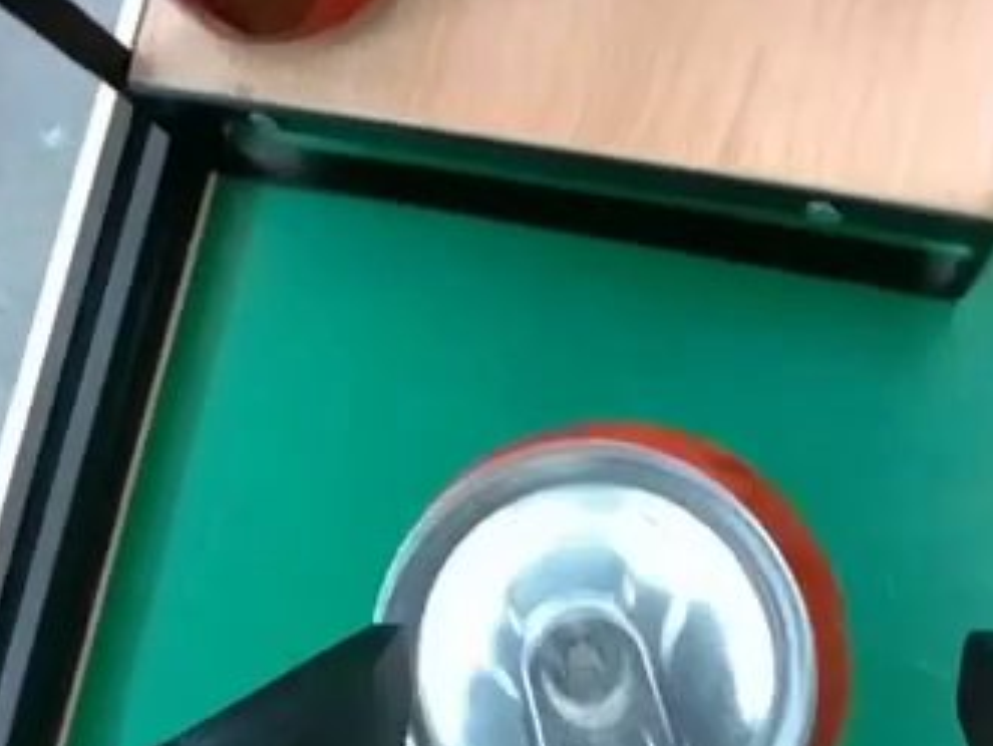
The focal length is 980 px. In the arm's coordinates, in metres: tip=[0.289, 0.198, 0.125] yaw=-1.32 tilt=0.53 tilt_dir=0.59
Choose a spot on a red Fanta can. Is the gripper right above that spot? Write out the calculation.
Red Fanta can: at (606, 666)
Spot straight below the gripper: (689, 668)
Offset right in the image ≈ -0.009 m
Offset up in the image ≈ 0.000 m
Image right, in the arm's axes = (cos(yaw), sin(yaw)) = (cos(-1.32), sin(-1.32)) = (0.248, -0.969)
Image up, in the arm's axes = (-sin(yaw), cos(yaw)) = (0.969, 0.248)
Move = offset right × image right + offset up × image up = -0.009 × (0.248, -0.969) + 0.000 × (0.969, 0.248) = (-0.002, 0.009) m
Goal = tip + move = (0.289, 0.198) + (-0.002, 0.009) = (0.287, 0.207) m
Distance to move = √((-0.002)² + 0.009²) = 0.009 m
Lined up (within 0.02 m)? 0.009 < 0.02, so yes
